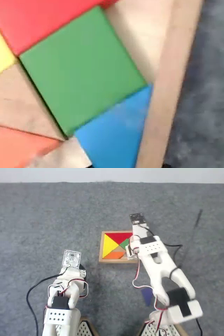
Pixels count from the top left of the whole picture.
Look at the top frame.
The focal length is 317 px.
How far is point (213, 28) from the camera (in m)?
0.140
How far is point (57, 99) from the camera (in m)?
0.137
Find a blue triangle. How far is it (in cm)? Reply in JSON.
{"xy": [115, 141], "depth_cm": 13.6}
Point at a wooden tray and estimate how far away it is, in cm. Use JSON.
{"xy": [178, 71], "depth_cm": 12.8}
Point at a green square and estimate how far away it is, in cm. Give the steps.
Pixel: (82, 66)
Edge pixels: (41, 96), (123, 46)
Apparent size = sqrt((123 - 41)**2 + (96 - 46)**2) = 96 px
True size ~ 4.1 cm
Distance = focal length * true size / apparent size = 317 * 4.1 / 96 = 13.5 cm
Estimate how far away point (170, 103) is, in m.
0.129
